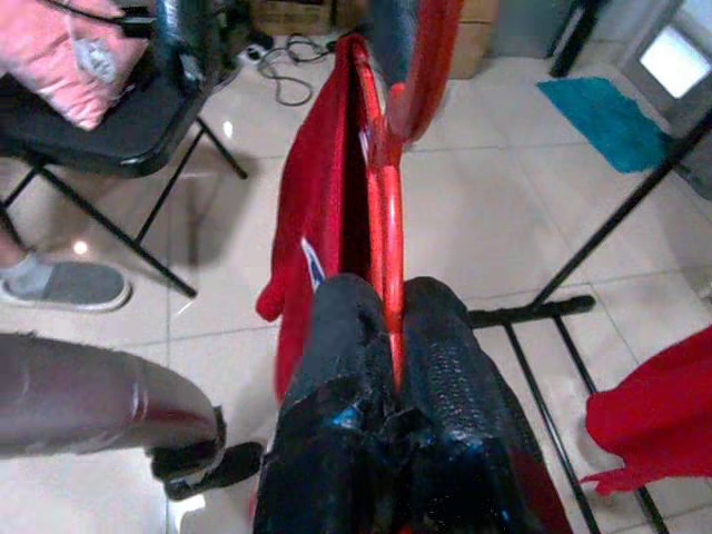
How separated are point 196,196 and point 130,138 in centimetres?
36.9

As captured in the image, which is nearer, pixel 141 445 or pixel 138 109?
pixel 141 445

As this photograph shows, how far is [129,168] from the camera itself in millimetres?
783

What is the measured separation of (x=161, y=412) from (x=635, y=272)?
1.158 m

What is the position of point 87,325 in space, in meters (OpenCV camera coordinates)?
(-0.568, 0.141, 0.947)

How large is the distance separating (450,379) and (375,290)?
0.080 ft

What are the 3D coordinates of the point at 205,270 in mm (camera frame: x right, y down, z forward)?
(-348, 27, 1042)

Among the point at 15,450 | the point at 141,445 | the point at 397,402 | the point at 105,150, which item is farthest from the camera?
the point at 105,150

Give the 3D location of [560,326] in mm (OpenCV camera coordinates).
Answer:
(473, 155, 1023)

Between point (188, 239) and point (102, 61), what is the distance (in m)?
0.422

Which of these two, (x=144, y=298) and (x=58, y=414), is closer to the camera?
(x=58, y=414)

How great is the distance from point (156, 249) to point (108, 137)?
331 millimetres

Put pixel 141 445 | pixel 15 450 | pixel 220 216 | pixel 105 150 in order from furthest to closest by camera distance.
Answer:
pixel 220 216 → pixel 105 150 → pixel 141 445 → pixel 15 450

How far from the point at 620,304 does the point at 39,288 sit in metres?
1.325

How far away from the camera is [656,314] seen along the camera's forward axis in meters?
1.075

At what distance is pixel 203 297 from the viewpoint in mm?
1003

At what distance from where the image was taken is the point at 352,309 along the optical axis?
2.87 inches

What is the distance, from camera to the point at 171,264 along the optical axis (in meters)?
1.048

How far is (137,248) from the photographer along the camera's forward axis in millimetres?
902

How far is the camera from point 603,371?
0.979 metres

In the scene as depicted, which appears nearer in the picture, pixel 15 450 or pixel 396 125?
pixel 396 125

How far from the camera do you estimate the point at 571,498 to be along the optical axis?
84.1 centimetres

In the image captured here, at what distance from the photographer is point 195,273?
3.407 feet
